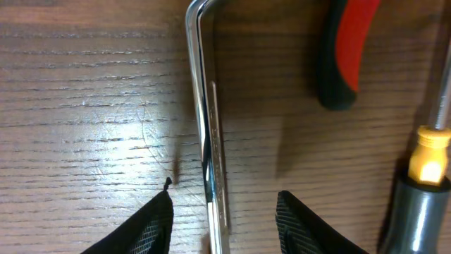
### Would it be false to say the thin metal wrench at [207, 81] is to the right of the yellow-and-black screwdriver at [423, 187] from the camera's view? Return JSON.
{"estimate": "yes"}

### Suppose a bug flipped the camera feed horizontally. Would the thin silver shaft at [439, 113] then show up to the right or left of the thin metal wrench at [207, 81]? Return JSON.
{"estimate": "left"}

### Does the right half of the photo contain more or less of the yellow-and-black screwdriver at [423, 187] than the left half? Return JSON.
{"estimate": "more"}

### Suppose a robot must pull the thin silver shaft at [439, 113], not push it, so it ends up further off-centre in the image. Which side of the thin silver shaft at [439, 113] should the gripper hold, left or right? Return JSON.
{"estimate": "right"}

